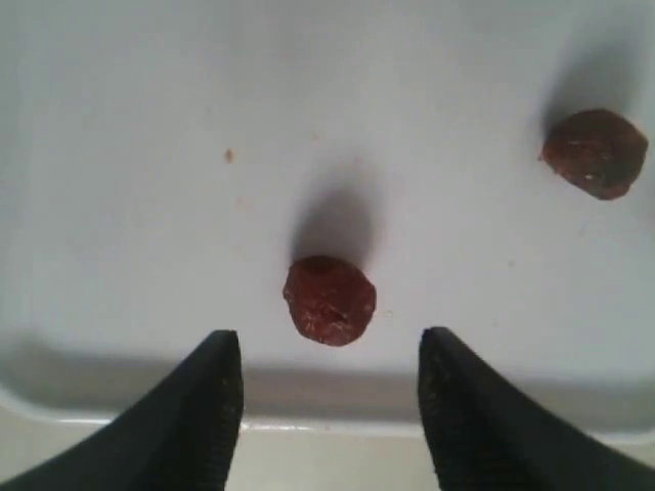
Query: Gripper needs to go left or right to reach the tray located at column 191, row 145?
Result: Horizontally, the tray located at column 191, row 145 is offset from the gripper to the left.
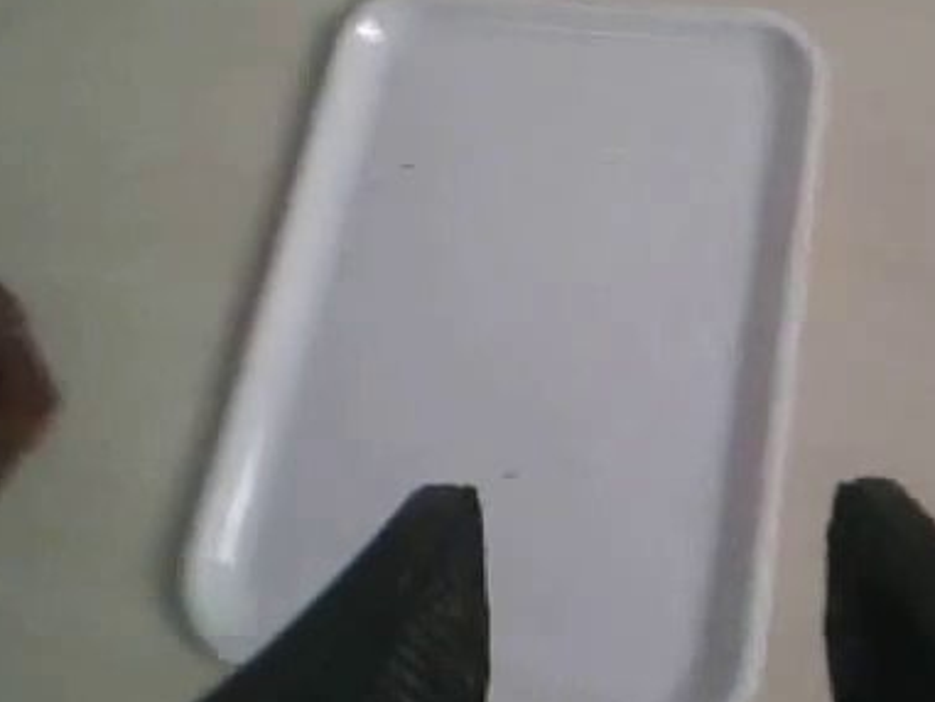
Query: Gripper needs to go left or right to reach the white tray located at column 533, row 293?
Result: Horizontally, the white tray located at column 533, row 293 is offset from the gripper to the left.
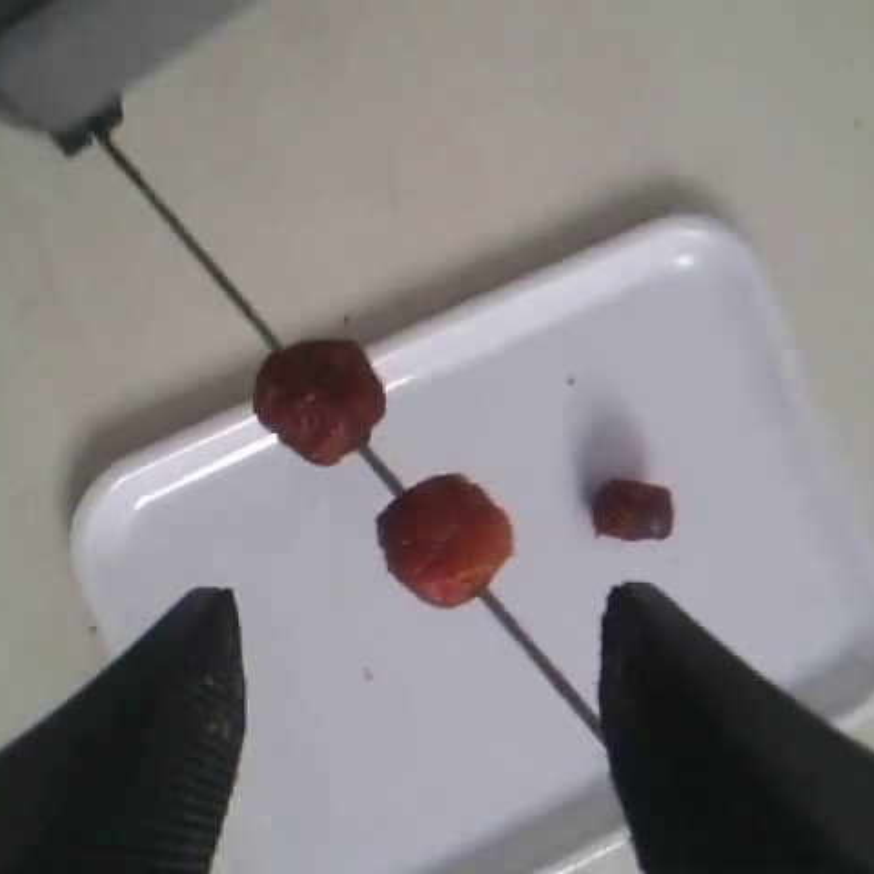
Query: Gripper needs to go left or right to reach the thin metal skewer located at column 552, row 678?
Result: Horizontally, the thin metal skewer located at column 552, row 678 is offset from the gripper to the right.
